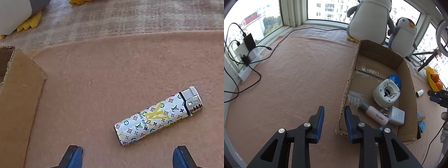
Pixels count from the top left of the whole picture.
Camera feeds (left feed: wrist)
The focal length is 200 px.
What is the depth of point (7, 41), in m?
0.323
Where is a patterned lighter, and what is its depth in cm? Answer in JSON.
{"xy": [158, 116], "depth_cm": 17.1}
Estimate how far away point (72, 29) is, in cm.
26.8
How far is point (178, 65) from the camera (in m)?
0.195
